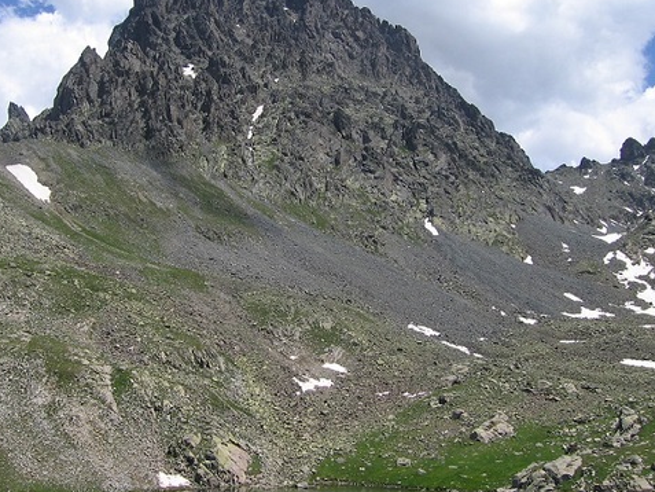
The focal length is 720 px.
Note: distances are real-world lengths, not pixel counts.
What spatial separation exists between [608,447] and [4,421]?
2546 inches

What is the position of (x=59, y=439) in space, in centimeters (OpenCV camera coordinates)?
(-2821, 2030, 7458)

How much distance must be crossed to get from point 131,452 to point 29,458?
1109 cm

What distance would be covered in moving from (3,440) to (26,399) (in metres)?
6.09

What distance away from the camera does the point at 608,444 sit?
270 ft

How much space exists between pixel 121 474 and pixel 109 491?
2726 millimetres

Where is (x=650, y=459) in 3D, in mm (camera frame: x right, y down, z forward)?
(32175, 21361, 75379)

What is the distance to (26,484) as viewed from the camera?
68392mm

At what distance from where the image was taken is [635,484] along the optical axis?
7156 centimetres

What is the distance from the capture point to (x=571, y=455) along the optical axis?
8271 centimetres

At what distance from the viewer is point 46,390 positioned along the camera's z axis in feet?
255

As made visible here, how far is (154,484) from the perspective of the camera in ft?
251

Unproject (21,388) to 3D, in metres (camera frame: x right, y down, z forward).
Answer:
(-33.30, 15.45, 76.58)

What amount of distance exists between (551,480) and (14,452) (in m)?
55.7

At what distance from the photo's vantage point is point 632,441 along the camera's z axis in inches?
3194

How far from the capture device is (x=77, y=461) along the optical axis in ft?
242

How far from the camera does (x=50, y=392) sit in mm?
77797

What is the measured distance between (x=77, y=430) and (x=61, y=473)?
18.2 feet
